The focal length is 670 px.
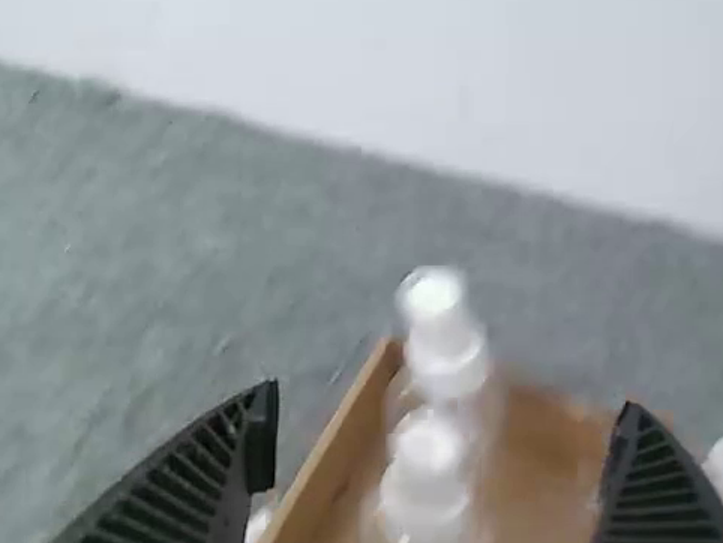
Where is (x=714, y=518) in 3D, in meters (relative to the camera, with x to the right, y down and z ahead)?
(0.045, 0.032, 0.088)

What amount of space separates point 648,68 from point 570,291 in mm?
153

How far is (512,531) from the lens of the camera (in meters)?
0.345

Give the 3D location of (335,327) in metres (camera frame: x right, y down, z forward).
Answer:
(-0.017, 0.037, 0.438)

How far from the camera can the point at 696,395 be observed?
1.350 ft

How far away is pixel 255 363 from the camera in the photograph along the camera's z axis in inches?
16.43

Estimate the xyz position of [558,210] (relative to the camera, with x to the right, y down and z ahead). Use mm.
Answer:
(149, -46, 515)

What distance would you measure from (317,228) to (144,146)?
0.581 ft

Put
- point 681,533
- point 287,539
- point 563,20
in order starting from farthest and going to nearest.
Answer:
point 563,20 > point 287,539 > point 681,533

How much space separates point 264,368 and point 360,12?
264mm

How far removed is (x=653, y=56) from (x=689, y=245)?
140mm

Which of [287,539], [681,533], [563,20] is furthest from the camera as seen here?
[563,20]

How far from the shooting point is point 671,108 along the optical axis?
1.489ft

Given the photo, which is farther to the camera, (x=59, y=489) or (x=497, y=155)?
(x=497, y=155)

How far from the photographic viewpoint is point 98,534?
0.086 m

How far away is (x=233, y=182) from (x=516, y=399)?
28.9 centimetres

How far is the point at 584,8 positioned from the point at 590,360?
22.2cm

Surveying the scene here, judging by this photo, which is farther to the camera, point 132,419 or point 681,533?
point 132,419

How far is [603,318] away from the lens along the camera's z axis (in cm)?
45.0

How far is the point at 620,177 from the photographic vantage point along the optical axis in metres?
0.508

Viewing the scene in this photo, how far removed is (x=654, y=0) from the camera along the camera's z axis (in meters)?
0.407

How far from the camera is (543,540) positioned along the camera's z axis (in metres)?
0.343
